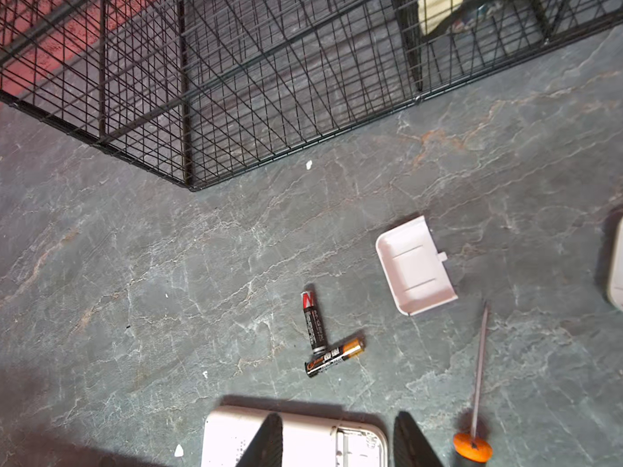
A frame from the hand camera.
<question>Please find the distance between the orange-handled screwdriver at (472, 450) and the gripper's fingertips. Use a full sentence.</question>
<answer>From the fingertips, the distance to the orange-handled screwdriver at (472, 450) comes to 109 millimeters.</answer>
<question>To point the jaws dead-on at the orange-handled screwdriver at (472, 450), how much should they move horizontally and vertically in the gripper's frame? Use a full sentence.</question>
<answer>The alignment correction needed for the orange-handled screwdriver at (472, 450) in the gripper frame is 75 millimeters right and 69 millimeters down.</answer>
